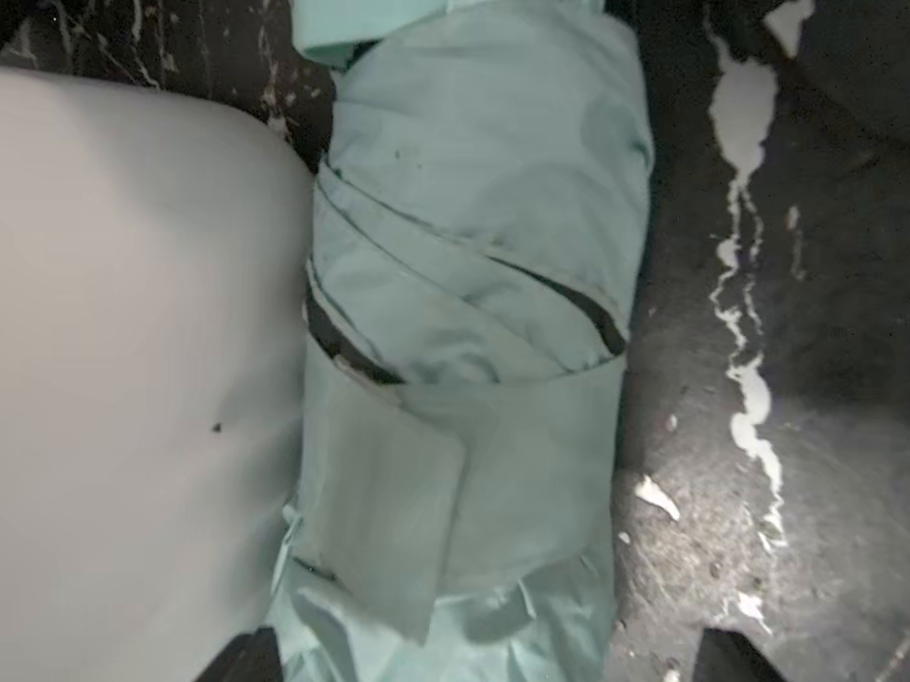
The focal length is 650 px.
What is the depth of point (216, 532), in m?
0.12
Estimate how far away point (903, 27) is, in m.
0.11
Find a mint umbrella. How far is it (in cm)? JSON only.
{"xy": [461, 327], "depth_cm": 10.1}
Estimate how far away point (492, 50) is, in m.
0.10
